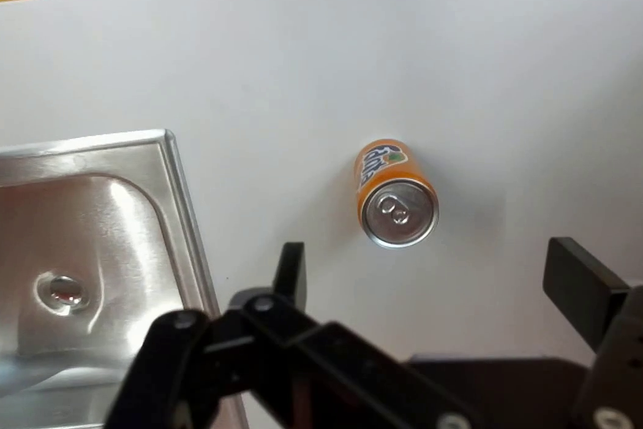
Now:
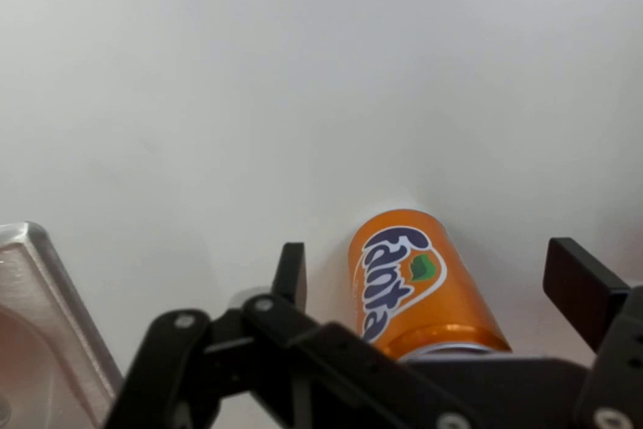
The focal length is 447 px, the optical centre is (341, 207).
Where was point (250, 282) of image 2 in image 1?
[293, 182]
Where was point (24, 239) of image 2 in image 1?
[161, 138]
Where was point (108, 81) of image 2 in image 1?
[228, 47]
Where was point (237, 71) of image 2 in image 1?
[301, 46]
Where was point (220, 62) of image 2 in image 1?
[293, 40]
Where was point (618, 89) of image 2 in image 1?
[520, 74]
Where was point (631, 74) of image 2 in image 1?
[527, 66]
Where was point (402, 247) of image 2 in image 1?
[388, 153]
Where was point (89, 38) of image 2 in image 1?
[222, 21]
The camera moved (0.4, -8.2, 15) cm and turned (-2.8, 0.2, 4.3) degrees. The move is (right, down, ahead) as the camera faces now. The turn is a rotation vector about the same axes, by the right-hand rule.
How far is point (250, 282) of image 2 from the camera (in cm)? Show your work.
In image 1: (293, 182)
Lens distortion: small
With the camera's turn undone = (293, 182) rotated by (2.8, -0.2, -4.3) degrees = (289, 164)
Disparity in y = 164 − 282 = -118 px
Pixels from centre = 164 − 207 = -43 px
Depth = (focal length × move down − pixels from centre × move ahead) / disparity = (447 × (-8.2) − (-43) × 15) / (-118) = (-3665.4 − (-645)) / (-118) = -3020.4 / (-118) = 25.6 cm
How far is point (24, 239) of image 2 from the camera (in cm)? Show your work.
In image 1: (161, 138)
Lens distortion: small
With the camera's turn undone = (161, 138) rotated by (2.8, -0.2, -4.3) degrees = (152, 129)
Disparity in x = 152 − 24 = 128 px
Pixels from centre = 152 − 341 = -189 px
Depth = (focal length × move right − pixels from centre × move ahead) / disparity = (447 × 0.4 − (-189) × 15) / 128 = (178.8 − (-2835)) / 128 = 3013.8 / 128 = 23.5 cm
